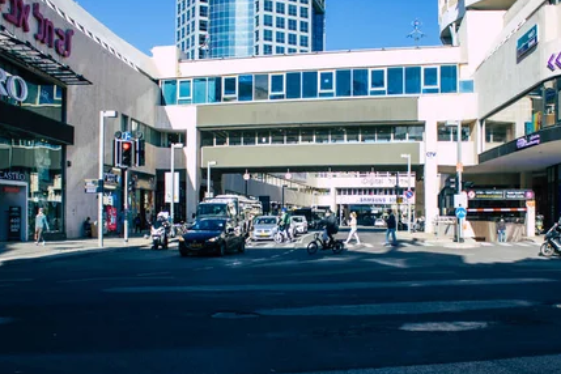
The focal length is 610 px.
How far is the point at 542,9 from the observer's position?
112 ft

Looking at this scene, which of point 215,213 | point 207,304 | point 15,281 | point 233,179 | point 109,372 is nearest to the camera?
point 109,372

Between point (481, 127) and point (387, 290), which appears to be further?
point (481, 127)

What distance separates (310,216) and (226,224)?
139ft

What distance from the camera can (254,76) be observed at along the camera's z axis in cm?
5133

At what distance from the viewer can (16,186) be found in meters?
30.5

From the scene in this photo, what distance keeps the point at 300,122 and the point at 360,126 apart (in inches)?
199

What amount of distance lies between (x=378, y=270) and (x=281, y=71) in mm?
36193

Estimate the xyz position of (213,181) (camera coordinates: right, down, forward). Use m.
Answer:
(-6.53, -0.56, 59.99)

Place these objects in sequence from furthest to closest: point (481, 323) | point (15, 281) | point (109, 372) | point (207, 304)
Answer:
point (15, 281), point (207, 304), point (481, 323), point (109, 372)

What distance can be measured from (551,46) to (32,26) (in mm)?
27101

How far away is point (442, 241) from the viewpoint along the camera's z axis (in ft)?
112

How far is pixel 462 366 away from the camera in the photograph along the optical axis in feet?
20.1

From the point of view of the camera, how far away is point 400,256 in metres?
21.9

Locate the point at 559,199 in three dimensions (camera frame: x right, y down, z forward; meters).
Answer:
(20.04, 0.89, 42.97)

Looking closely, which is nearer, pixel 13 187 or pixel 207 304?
pixel 207 304

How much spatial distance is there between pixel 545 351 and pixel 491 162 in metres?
40.3

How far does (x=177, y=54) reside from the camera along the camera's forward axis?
175 feet

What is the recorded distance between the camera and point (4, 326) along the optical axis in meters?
8.40

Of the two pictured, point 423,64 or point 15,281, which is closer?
point 15,281

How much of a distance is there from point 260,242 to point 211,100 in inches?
766

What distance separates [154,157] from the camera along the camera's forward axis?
168 ft

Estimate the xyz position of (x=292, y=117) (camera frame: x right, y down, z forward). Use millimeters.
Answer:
(976, -5670, 49667)
